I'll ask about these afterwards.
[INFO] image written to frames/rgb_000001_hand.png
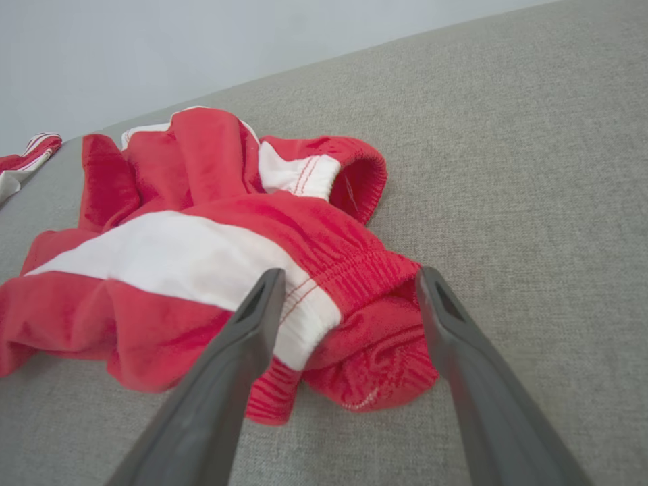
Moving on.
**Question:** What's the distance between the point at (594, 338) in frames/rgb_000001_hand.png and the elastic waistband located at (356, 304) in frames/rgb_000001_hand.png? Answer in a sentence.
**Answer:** My estimate is 8.0cm.

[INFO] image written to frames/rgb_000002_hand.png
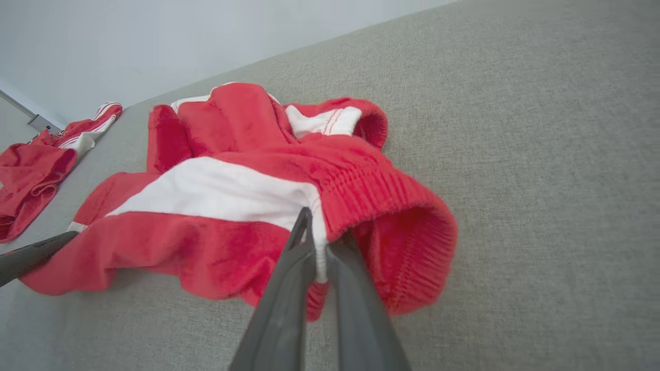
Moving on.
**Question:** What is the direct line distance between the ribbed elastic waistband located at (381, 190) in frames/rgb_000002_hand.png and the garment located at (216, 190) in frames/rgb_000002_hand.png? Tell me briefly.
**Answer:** About 8.4cm, straight-line.

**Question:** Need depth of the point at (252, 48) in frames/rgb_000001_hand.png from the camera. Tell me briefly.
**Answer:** About 49.2cm from the camera.

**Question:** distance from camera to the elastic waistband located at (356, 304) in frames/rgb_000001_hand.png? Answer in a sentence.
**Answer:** It's about 10.9cm away.

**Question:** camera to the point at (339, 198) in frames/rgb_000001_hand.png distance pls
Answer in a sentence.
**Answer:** That's 15.9cm.

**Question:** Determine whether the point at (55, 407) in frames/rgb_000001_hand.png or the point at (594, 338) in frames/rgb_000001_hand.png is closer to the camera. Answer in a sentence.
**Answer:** That would be the point at (594, 338) in frames/rgb_000001_hand.png.

